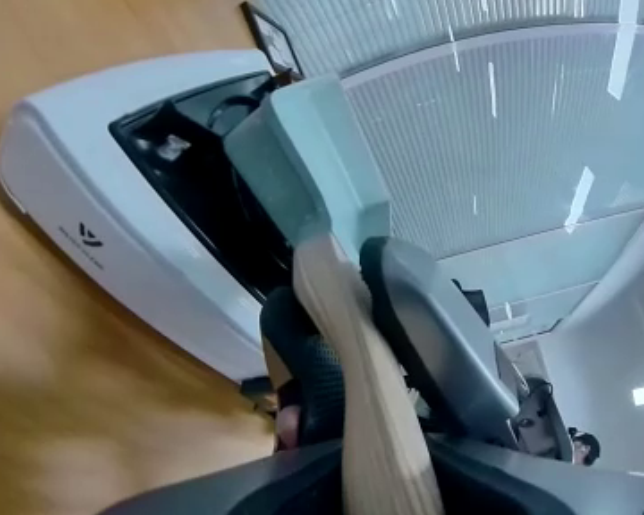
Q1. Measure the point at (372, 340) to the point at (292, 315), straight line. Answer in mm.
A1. 31 millimetres.

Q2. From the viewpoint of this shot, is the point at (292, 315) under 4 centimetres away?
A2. No.

